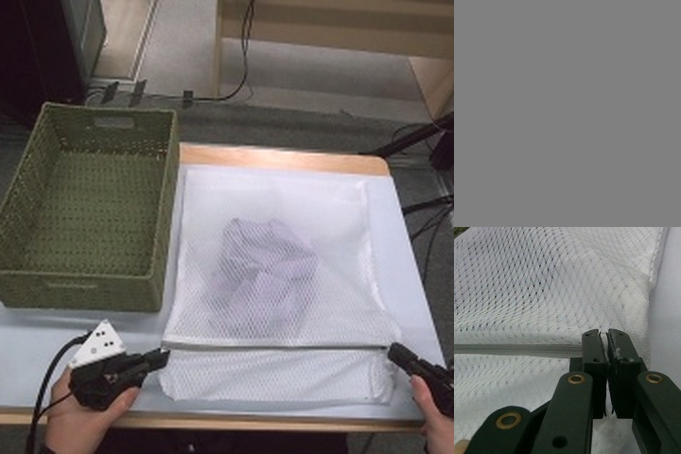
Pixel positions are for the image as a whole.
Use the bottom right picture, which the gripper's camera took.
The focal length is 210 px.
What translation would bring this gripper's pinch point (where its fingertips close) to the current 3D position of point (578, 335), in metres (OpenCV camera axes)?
(-0.014, -0.010, 0.029)

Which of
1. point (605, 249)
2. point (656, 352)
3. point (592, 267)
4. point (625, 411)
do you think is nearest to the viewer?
point (625, 411)

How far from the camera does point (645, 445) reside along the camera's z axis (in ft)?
0.213

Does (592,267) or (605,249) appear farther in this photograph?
(605,249)

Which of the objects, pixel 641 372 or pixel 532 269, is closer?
pixel 641 372

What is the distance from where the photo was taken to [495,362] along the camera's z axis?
0.174 meters

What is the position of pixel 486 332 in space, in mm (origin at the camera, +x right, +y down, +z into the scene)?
(-66, -7, 179)

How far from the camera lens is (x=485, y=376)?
173 mm

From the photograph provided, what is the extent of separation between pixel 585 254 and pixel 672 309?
0.281ft

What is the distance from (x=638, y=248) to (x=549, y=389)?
0.488 feet

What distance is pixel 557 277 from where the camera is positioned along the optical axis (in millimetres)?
178

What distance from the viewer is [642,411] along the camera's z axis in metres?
0.068

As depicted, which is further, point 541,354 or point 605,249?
point 605,249

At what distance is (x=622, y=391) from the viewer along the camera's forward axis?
0.248 feet

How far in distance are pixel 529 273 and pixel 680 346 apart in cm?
14.1

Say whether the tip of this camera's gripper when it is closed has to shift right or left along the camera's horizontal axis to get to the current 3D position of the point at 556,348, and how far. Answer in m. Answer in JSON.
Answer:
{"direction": "left", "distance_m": 0.029}

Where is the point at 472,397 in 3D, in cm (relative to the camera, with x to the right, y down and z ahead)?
(-7.2, 4.4, 16.7)

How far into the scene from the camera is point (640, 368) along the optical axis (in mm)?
77

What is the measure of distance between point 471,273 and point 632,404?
19.8cm

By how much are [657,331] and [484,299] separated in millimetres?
154

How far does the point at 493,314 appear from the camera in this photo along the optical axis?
0.612 ft

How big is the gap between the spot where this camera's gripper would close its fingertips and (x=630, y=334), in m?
0.020

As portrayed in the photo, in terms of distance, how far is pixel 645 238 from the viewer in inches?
7.39

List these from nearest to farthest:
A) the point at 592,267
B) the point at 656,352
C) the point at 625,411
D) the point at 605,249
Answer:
the point at 625,411 < the point at 656,352 < the point at 592,267 < the point at 605,249

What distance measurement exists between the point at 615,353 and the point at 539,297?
115 mm

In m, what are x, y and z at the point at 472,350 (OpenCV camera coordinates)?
(-0.081, 0.009, 0.187)

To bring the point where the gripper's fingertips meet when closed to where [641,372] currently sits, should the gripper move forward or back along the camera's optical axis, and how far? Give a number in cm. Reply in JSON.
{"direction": "back", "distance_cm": 3.4}
